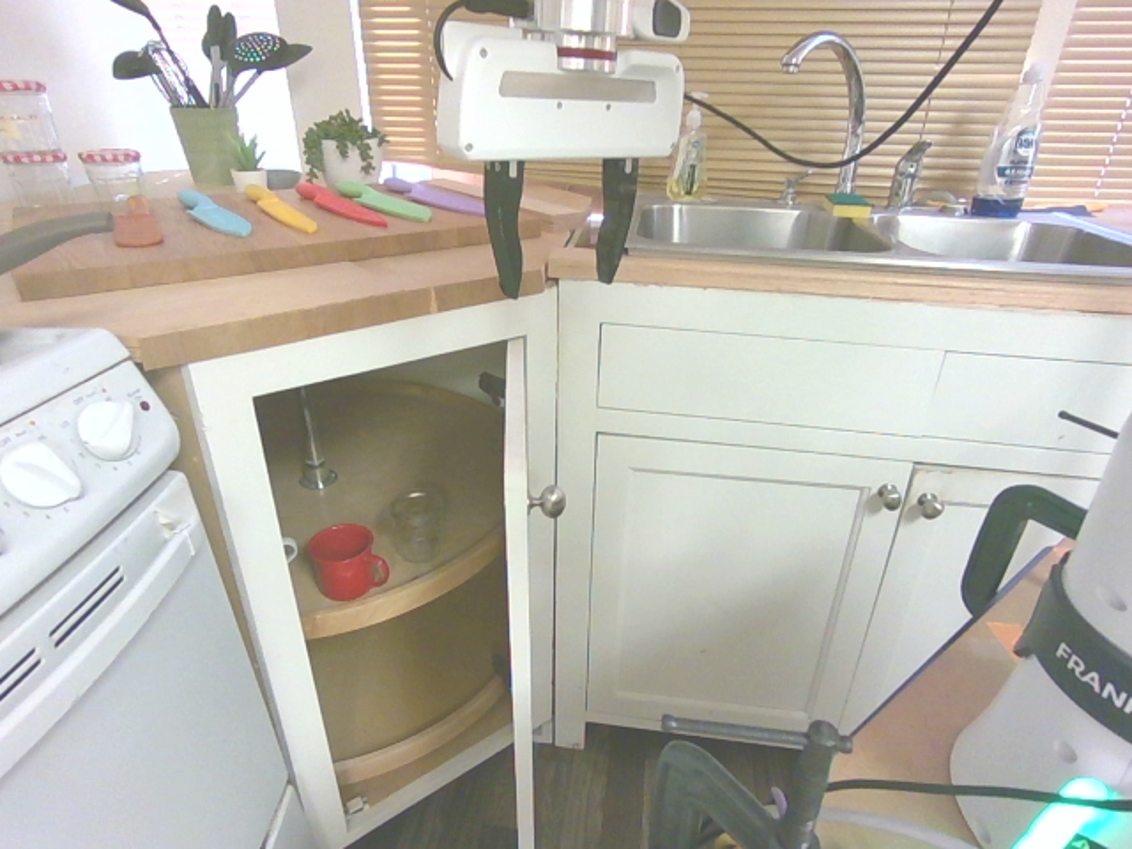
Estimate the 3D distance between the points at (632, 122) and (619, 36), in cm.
7.0
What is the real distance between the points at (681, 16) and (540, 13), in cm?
11.3
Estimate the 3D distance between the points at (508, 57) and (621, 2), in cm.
8.1
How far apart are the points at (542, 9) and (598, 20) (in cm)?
3.6
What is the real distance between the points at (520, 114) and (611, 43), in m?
0.08
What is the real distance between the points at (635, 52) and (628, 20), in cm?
3.0
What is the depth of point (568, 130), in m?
0.48
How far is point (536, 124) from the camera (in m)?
0.47
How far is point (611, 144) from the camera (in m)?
0.51
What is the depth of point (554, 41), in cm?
45.5
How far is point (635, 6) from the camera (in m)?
0.45
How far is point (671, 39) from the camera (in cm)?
49.0
